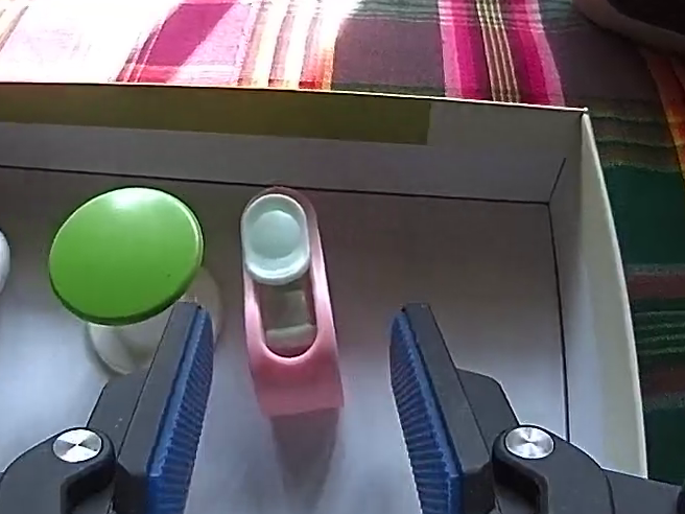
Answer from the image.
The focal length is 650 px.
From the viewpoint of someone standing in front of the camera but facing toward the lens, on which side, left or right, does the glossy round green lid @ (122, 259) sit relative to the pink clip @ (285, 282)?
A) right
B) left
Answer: A) right
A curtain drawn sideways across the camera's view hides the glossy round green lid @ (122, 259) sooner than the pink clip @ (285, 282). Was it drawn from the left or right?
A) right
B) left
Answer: B) left
